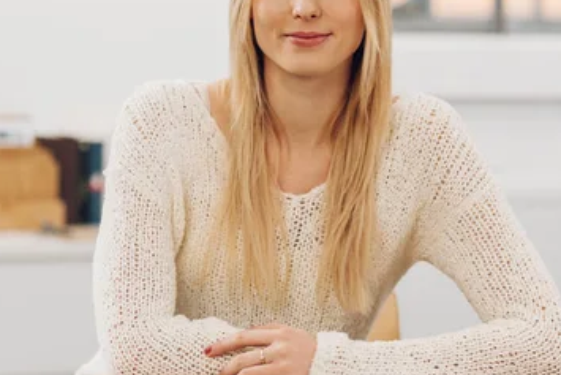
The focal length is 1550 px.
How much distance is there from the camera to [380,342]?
212 cm

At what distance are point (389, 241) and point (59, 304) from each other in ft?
4.79

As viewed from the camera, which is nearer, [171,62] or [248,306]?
[248,306]

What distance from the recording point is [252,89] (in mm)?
2369

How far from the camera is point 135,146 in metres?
2.31

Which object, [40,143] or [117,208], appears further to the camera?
[40,143]

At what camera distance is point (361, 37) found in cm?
236

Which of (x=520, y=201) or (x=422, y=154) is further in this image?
(x=520, y=201)

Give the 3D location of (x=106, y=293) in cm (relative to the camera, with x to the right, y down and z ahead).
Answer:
(-24, 15, 219)

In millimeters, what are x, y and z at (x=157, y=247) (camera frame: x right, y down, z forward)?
(-177, 86, 2237)

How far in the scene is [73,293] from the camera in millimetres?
3707

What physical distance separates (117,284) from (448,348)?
1.54ft

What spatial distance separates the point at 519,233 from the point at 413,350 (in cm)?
32

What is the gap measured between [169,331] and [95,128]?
2058 mm

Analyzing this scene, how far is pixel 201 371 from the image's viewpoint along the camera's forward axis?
208cm

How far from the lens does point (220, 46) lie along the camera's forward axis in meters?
4.28

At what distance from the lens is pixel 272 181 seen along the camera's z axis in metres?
2.37

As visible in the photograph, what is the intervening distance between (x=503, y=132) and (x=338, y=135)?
2.47 meters

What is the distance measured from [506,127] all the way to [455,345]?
8.99 ft

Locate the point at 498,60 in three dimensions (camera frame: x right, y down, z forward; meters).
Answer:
(0.66, -0.38, 4.69)

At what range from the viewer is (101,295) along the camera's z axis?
2199mm
